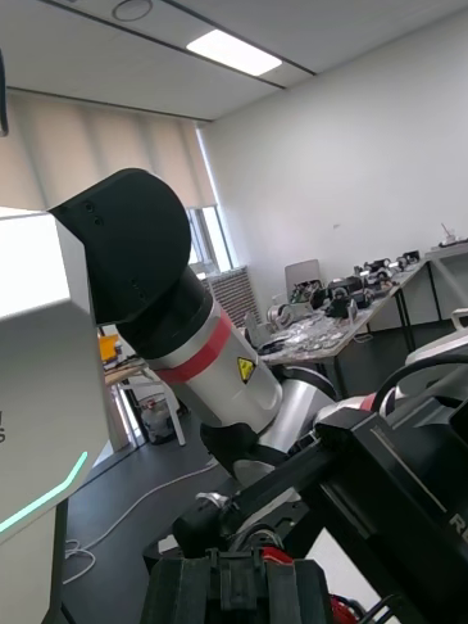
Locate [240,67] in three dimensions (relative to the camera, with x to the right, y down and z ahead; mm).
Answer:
(54, -2031, 4244)

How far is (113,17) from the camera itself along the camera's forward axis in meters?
3.039

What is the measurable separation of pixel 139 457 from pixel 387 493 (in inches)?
141.82

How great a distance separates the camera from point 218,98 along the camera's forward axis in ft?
15.850

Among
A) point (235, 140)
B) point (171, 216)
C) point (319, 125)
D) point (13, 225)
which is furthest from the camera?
point (235, 140)

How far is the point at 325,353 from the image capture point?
2328 millimetres

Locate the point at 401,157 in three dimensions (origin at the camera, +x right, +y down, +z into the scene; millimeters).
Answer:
(1534, -1412, 4611)

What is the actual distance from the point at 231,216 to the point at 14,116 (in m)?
2.498

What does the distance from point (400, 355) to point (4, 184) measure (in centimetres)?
326.6

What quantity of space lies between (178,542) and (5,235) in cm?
184.0

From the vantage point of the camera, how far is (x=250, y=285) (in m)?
5.628

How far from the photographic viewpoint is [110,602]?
2.090 metres

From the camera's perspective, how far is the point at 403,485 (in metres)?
0.218

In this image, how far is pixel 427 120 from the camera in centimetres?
444.6

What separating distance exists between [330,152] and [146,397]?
9.637ft

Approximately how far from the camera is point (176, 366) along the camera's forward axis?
1.413 ft

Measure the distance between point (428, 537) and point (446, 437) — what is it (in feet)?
0.168

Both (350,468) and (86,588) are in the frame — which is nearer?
(350,468)

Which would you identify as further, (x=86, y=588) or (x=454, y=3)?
(x=454, y=3)

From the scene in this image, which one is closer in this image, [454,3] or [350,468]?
[350,468]

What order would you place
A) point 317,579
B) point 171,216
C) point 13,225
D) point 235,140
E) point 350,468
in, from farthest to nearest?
point 235,140 > point 171,216 > point 13,225 > point 350,468 > point 317,579

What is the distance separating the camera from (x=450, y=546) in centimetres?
20.5

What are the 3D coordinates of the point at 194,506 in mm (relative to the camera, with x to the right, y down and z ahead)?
(-155, 759, 1944)
